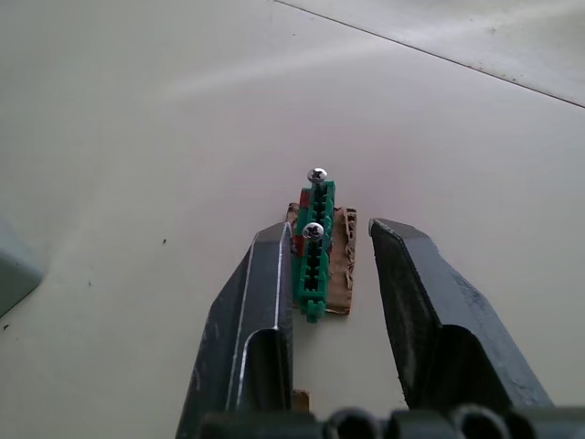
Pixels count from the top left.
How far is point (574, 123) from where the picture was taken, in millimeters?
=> 139 mm
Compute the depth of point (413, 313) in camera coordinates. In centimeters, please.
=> 6.9 cm
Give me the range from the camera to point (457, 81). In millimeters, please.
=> 156 mm
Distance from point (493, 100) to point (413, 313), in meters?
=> 0.122 m
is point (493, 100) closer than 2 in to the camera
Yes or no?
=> no
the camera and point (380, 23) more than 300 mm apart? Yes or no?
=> no
